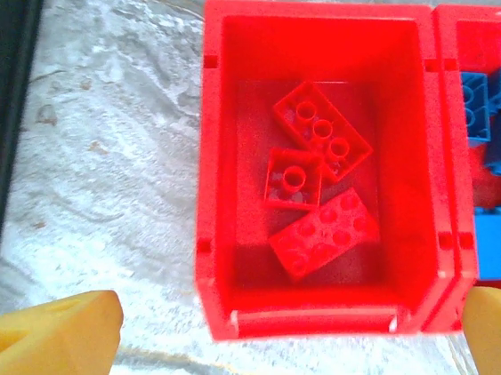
**Question:** For a robot that picked up the small red plastic lego brick near [341, 224], which way would it carry it to reach the blue lego near [497, 228], left or right in the frame?
1: left
2: right
**Answer:** 2

**Question:** Is the small red plastic lego brick near [341, 224] over 2 cm wide?
1: Yes
2: No
**Answer:** 1

